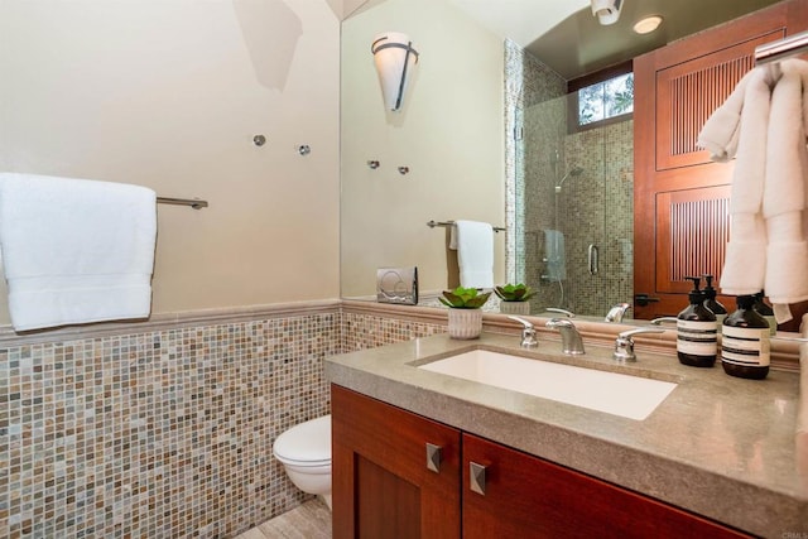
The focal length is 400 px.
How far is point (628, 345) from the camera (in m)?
1.031
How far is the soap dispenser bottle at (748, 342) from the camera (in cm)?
83.7
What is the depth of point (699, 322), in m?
0.935
